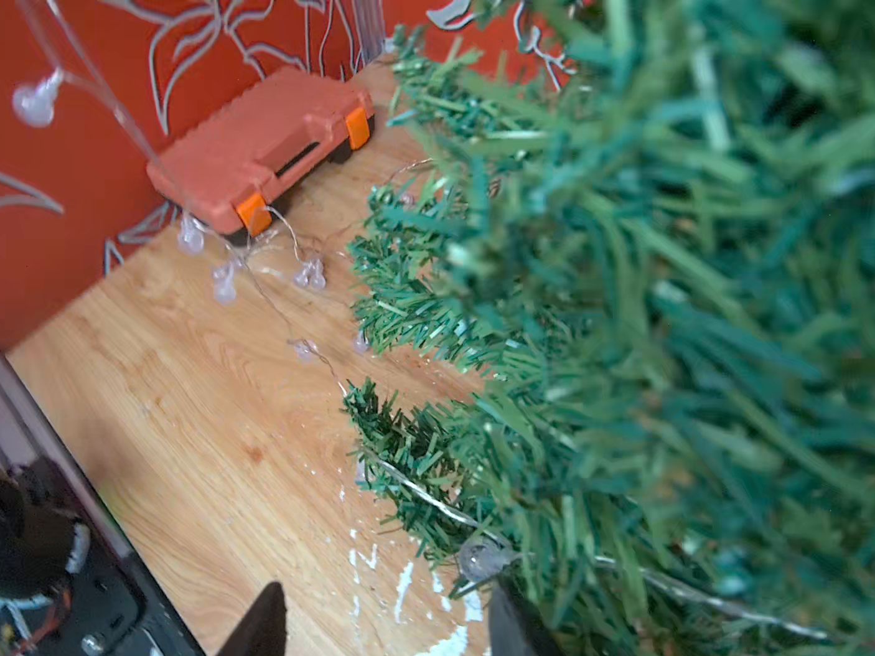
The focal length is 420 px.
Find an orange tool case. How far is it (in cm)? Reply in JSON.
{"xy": [301, 120], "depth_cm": 55.0}
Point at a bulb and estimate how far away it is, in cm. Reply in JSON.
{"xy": [32, 97], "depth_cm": 45.4}
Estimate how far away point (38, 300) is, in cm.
54.2
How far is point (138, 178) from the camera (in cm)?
56.8
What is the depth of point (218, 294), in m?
0.491
